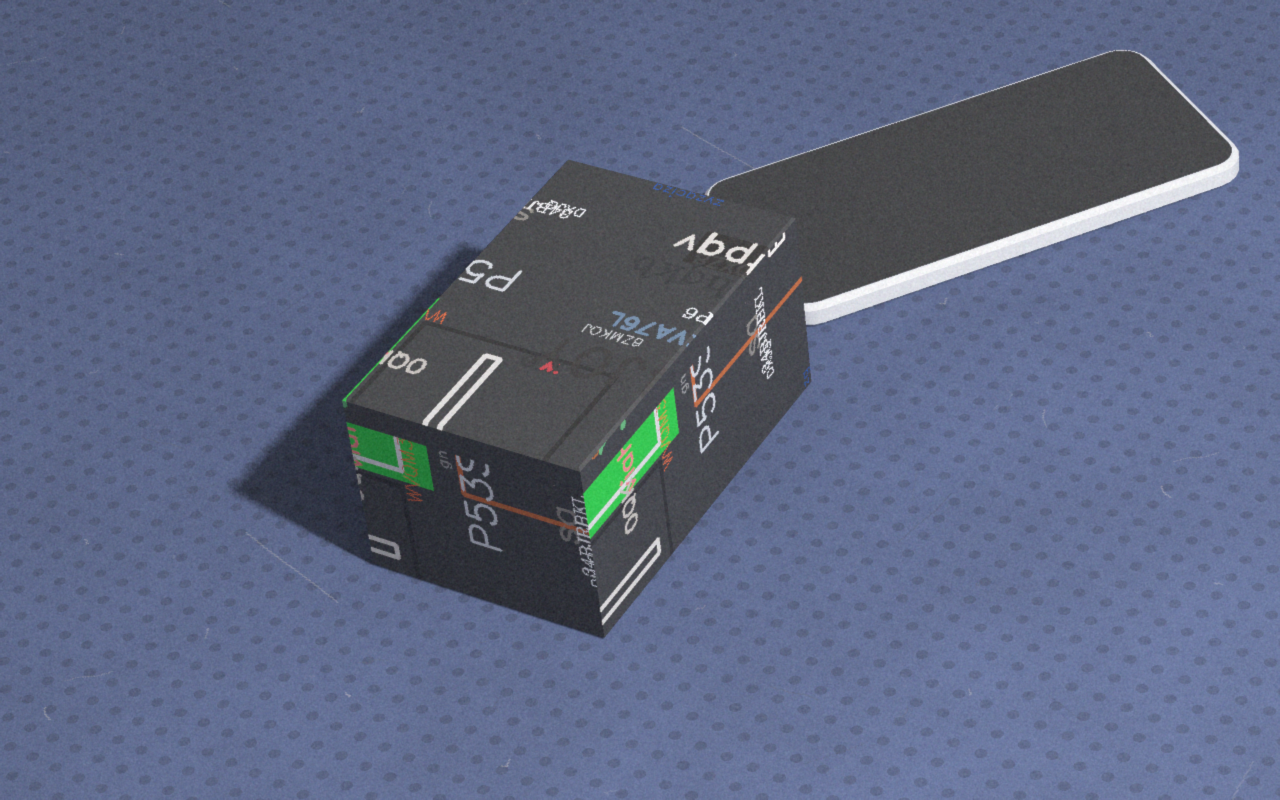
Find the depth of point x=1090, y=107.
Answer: It's 120.1 cm away.
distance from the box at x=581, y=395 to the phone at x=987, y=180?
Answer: 20.1 cm
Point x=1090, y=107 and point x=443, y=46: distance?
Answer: 22.2 cm or so.
